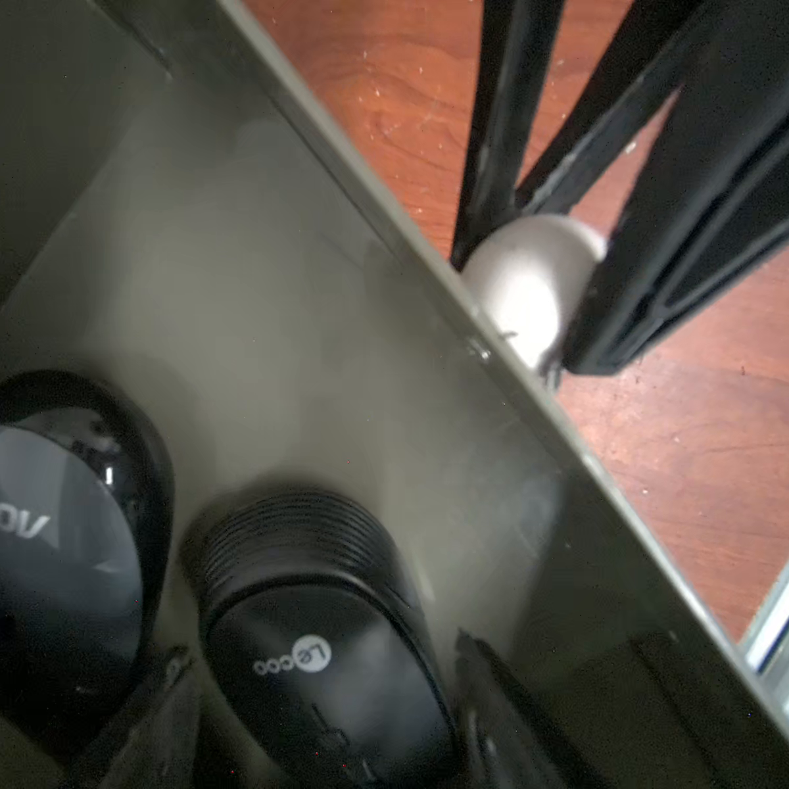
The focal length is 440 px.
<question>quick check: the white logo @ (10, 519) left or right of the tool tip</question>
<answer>left</answer>
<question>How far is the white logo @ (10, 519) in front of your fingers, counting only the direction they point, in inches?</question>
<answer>0.7 inches</answer>
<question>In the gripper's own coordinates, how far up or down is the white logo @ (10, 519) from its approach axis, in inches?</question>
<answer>up 0.8 inches</answer>
